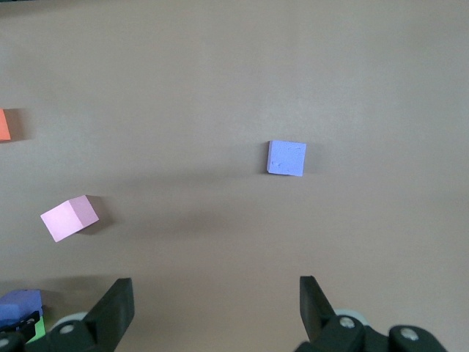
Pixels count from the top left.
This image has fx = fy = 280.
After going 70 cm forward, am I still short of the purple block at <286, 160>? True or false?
False.
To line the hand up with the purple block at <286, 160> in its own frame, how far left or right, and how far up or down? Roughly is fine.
10 cm right, 5 cm up.
